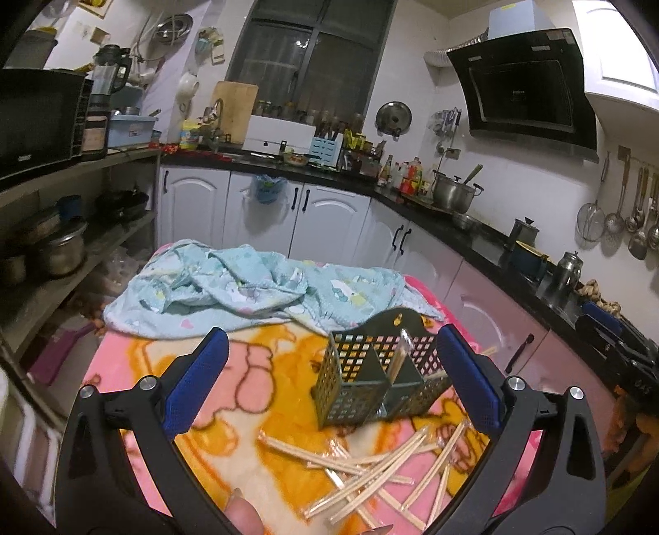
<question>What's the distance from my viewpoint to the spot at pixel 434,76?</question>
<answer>Approximately 164.0cm</answer>
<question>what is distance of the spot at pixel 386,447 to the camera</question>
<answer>Approximately 27.3cm</answer>
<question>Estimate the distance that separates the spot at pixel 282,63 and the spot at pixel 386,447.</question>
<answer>Approximately 230.7cm</answer>
